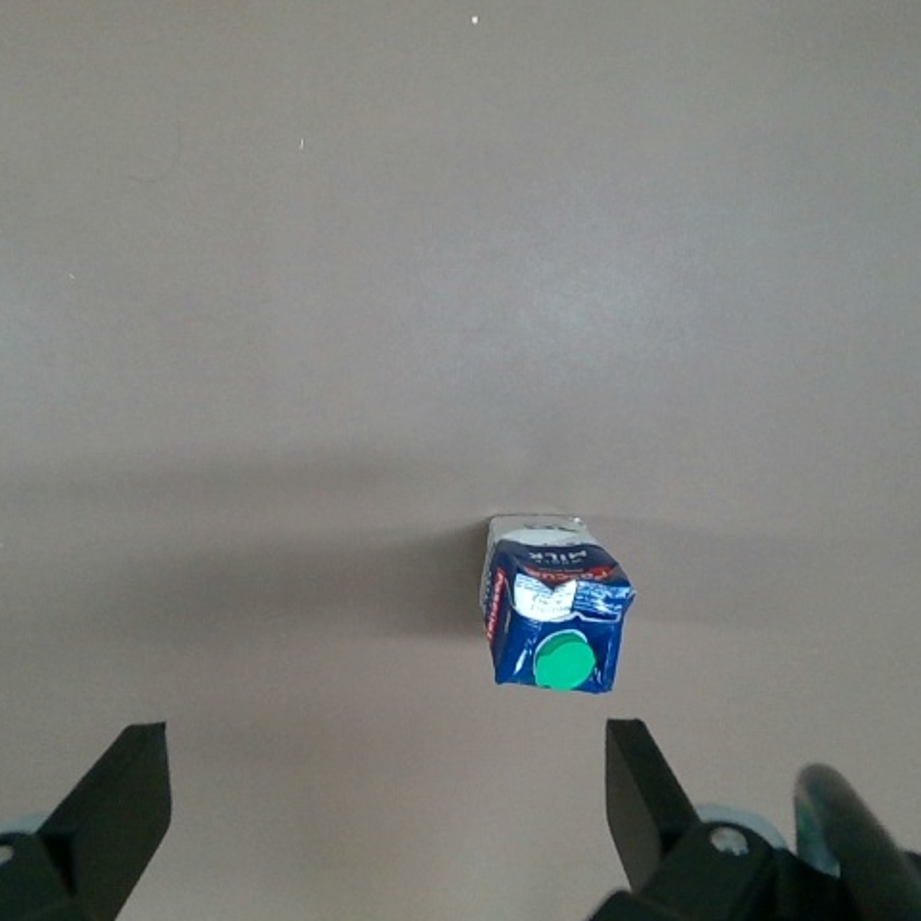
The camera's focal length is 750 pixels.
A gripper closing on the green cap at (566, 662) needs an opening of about 3 centimetres.
